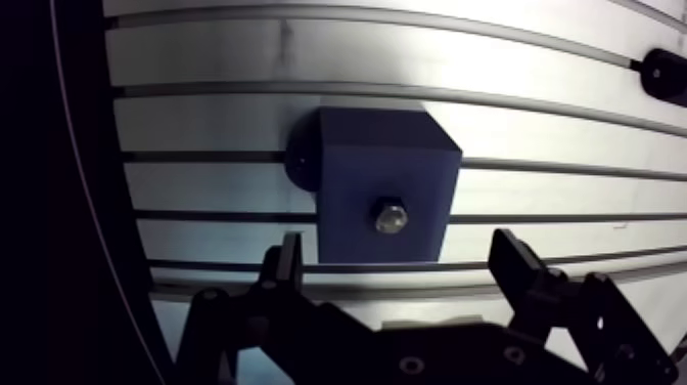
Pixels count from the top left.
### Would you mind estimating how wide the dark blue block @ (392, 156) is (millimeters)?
~74 millimeters

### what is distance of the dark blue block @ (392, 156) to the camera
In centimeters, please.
~20.1 centimeters

